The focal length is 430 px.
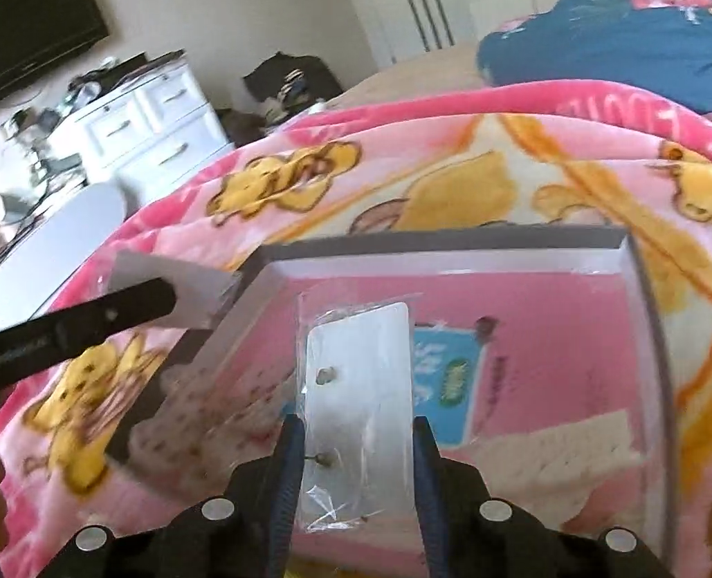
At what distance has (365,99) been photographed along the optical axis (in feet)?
3.315

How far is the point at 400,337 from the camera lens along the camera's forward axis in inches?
5.70

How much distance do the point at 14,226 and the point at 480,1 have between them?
2.562 metres

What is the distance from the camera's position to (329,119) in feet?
2.313

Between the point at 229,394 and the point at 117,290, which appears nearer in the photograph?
the point at 117,290

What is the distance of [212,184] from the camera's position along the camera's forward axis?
0.598 meters

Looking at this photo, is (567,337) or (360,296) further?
(360,296)

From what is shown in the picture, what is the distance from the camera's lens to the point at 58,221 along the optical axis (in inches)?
40.03

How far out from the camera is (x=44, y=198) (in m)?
1.079

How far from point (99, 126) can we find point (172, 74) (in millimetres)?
369

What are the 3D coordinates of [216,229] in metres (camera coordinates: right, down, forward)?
(-0.177, -0.078, 0.522)

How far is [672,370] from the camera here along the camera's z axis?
0.625 ft

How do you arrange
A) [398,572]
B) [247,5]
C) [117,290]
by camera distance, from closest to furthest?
1. [398,572]
2. [117,290]
3. [247,5]

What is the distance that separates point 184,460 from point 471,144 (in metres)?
0.458

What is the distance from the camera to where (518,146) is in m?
0.448

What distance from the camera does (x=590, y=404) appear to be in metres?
0.194

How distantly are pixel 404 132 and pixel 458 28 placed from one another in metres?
2.867

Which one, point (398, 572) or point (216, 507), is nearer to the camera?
point (216, 507)

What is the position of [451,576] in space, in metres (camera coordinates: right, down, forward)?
(0.017, 0.051, 0.062)

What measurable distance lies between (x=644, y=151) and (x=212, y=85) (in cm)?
205.7

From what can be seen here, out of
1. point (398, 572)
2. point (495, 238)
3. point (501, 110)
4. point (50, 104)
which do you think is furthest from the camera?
point (50, 104)

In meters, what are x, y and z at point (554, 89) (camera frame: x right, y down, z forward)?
(0.240, -0.249, 0.439)

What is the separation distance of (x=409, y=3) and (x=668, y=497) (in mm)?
3469
